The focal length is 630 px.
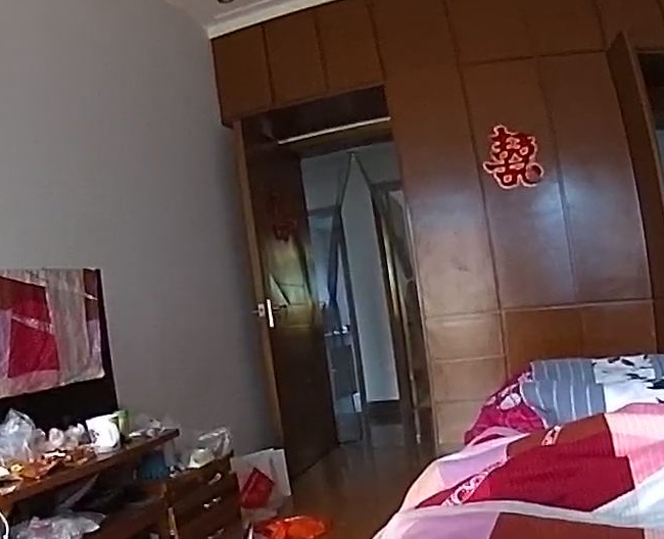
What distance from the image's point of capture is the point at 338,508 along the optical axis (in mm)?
2626

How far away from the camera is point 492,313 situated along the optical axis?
2982 millimetres

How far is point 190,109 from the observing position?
3.173 metres

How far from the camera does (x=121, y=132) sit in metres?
2.574

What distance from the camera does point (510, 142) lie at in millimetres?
2987

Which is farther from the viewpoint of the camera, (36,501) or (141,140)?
(141,140)

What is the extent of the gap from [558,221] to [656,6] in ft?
4.378

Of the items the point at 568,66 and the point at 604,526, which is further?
the point at 568,66

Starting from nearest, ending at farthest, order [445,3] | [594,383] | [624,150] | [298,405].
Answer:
[594,383]
[624,150]
[445,3]
[298,405]

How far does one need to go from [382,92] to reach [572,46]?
3.410 feet

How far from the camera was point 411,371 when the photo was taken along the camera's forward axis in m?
4.146

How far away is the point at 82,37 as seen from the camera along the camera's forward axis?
242.8 cm

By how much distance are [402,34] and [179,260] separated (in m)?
1.681

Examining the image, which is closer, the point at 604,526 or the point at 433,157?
the point at 604,526

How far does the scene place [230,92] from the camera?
3537mm

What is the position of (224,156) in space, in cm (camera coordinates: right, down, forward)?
(-57.9, -64.5, 342.2)

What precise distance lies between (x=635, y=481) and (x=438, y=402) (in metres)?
2.439

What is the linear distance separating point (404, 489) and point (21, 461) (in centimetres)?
196.8

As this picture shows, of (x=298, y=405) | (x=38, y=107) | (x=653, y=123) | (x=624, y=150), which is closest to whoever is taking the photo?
(x=38, y=107)

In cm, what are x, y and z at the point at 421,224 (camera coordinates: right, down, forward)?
(44.3, -23.9, 314.1)

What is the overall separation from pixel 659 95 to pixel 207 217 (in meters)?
2.625

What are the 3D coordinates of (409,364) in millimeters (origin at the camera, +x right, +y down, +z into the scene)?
(516, 630, 4143)

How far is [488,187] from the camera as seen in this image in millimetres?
3017
